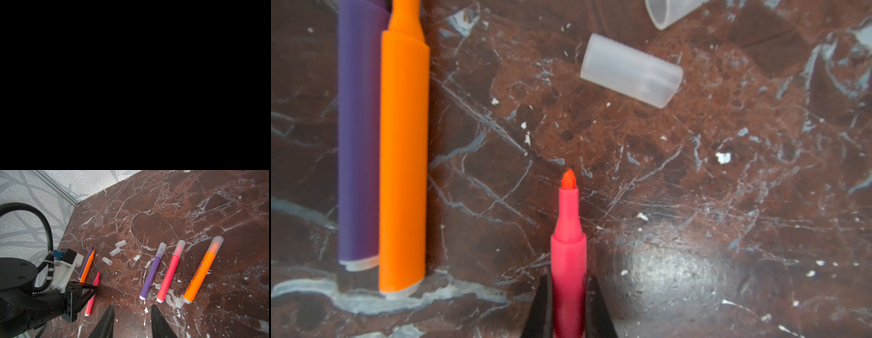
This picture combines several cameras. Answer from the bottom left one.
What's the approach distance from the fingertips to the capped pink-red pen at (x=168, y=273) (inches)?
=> ~4.0 in
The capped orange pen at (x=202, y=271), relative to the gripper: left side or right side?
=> right
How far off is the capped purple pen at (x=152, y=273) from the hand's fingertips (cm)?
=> ~13.9 cm
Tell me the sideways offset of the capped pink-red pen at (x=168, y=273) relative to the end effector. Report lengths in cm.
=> right 8.3 cm
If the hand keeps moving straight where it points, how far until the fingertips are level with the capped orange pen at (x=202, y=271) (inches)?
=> ~3.1 in
